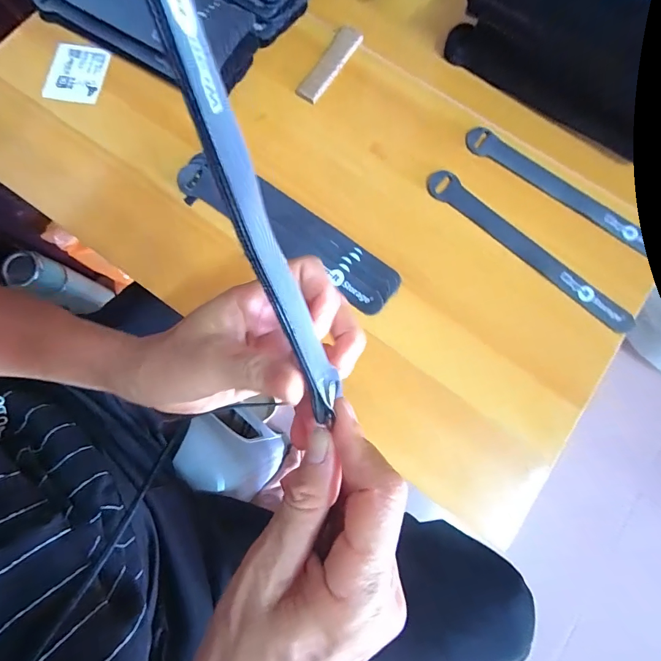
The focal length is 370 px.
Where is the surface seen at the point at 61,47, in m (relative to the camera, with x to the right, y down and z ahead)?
(-0.250, -0.263, 0.340)

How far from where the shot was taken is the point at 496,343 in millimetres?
295

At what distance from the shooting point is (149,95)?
0.331m

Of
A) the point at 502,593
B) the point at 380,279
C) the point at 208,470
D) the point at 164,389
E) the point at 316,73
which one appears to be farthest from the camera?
the point at 208,470

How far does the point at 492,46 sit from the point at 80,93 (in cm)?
37.7

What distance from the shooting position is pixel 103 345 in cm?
21.7

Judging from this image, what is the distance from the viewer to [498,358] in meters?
0.293

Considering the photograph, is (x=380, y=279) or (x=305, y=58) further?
(x=305, y=58)

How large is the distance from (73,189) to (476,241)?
34.8 centimetres

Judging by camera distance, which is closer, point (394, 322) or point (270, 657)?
point (270, 657)

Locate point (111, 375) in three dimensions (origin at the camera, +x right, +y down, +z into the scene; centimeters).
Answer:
(-12.7, 2.6, 21.3)

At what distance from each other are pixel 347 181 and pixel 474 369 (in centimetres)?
19.2

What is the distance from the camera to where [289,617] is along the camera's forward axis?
0.426 feet

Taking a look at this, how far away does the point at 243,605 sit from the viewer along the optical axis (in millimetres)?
137

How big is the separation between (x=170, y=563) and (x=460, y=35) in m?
0.545

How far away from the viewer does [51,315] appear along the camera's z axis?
241 millimetres

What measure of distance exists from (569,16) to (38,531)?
0.537m

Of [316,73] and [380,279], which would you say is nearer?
[380,279]

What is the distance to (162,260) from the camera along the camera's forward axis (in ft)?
0.989

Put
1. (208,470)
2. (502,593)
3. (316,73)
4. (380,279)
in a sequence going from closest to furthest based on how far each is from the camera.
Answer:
(380,279) → (316,73) → (502,593) → (208,470)

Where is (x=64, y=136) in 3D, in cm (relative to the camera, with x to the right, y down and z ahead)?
(-23.7, -17.3, 32.6)

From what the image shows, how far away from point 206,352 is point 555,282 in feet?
0.918

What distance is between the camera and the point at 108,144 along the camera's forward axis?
32.4 cm
